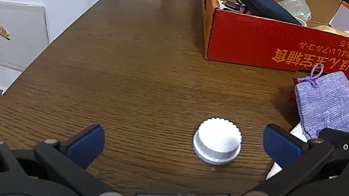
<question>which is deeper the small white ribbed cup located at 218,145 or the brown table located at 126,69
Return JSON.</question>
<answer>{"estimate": "brown table"}</answer>
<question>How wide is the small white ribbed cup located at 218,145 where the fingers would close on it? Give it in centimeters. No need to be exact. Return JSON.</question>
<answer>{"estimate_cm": 4}</answer>
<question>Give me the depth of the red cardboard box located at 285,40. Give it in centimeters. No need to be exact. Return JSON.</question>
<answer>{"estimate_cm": 29}</answer>
